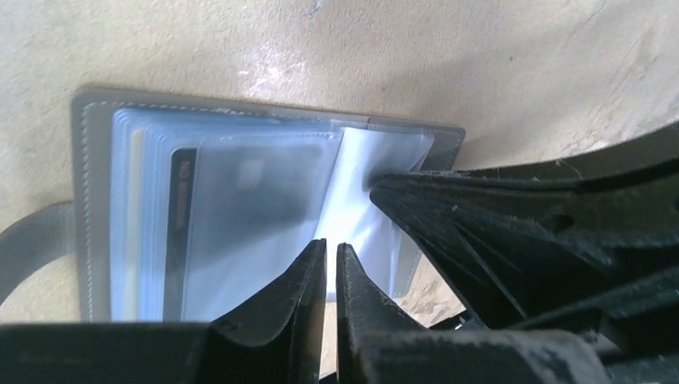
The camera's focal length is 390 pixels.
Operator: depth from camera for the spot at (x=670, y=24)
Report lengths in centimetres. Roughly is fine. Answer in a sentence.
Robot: From the lens, the spot at (x=670, y=24) is about 22 centimetres away.
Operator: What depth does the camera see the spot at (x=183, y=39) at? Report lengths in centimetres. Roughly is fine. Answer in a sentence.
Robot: From the lens, the spot at (x=183, y=39) is about 12 centimetres away.
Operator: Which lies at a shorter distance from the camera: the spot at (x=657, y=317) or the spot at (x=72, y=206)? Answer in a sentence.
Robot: Looking at the spot at (x=657, y=317) and the spot at (x=72, y=206), what sits nearer the lens is the spot at (x=657, y=317).
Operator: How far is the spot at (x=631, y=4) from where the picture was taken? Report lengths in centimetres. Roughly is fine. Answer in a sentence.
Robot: The spot at (x=631, y=4) has a depth from the camera of 19 centimetres.
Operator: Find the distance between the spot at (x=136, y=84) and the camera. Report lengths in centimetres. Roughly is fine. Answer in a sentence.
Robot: The picture puts the spot at (x=136, y=84) at a depth of 12 centimetres.
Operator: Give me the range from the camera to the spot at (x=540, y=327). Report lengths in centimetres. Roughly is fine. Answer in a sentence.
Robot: The spot at (x=540, y=327) is at a depth of 13 centimetres.
